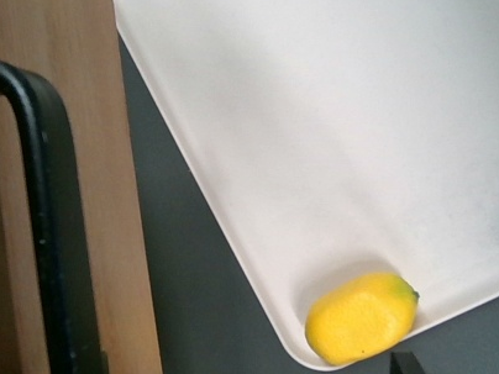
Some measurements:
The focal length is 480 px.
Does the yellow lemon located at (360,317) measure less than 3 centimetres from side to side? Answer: No.
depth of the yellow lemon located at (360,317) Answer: 0.319 metres.
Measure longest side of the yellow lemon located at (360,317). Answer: 0.081 metres.
